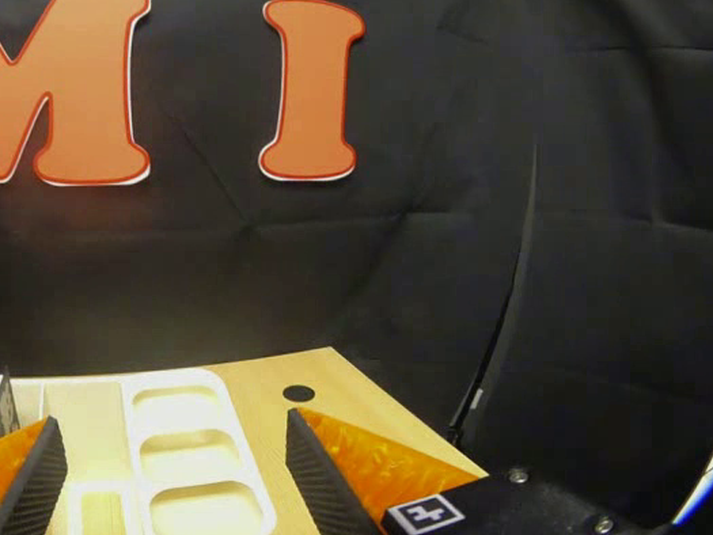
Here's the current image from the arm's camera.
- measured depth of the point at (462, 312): 40.7 inches
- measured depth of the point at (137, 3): 16.0 inches
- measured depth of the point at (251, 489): 11.7 inches
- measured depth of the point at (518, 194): 39.1 inches
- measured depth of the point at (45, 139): 16.2 inches
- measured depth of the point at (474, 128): 32.9 inches
